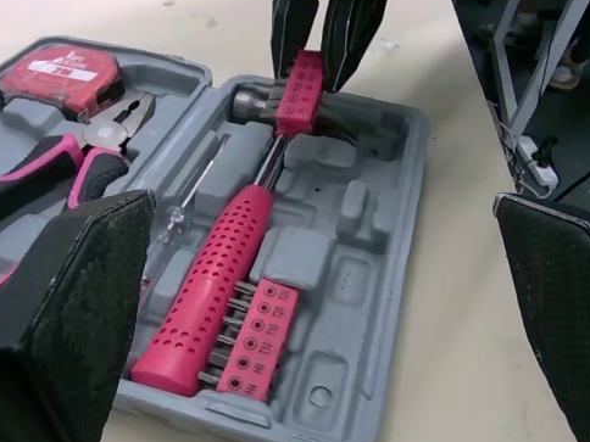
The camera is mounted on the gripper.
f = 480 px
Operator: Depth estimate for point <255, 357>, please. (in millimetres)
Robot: ~157 mm.
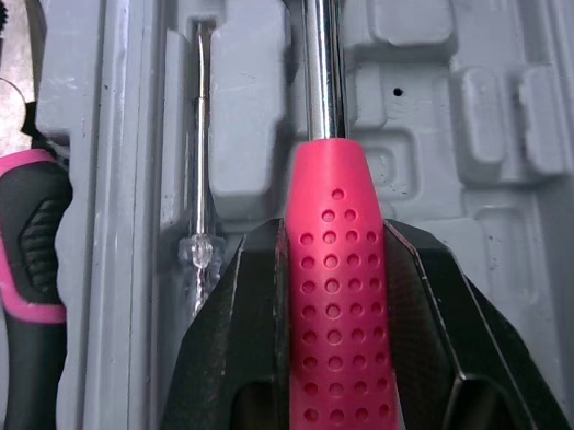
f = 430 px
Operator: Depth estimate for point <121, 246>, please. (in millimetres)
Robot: ~107 mm.
